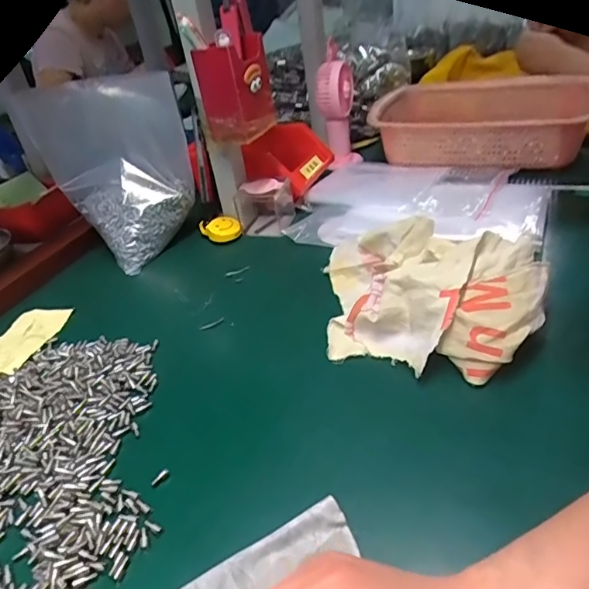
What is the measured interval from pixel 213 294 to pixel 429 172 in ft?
1.051

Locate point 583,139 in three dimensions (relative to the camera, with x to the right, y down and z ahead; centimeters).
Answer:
(40.0, -21.5, 70.8)

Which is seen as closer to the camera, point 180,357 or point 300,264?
point 180,357

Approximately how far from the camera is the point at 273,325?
486mm

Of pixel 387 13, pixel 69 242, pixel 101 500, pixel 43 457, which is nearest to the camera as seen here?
pixel 101 500

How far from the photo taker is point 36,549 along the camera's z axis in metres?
0.322

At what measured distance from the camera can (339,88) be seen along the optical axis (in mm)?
762

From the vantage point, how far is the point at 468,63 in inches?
50.20

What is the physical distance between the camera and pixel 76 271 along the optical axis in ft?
2.038

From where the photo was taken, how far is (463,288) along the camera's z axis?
393mm

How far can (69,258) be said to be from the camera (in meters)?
0.628

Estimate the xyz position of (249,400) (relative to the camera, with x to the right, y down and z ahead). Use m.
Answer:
(-0.036, 0.086, 0.418)

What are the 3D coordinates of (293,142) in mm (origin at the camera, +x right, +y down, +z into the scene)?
(-2, -218, 734)

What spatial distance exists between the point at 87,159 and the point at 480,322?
485 mm

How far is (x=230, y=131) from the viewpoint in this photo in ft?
1.848

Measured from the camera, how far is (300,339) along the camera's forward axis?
0.460 meters

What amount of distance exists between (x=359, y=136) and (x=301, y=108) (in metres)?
0.119

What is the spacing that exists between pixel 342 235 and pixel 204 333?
0.204 metres

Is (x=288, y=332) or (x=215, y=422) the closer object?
(x=215, y=422)

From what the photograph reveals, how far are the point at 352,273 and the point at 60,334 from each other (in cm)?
30.4

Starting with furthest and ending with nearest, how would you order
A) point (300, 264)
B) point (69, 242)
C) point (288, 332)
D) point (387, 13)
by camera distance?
point (387, 13) → point (69, 242) → point (300, 264) → point (288, 332)

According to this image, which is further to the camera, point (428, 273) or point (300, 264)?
point (300, 264)

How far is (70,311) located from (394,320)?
1.159 ft
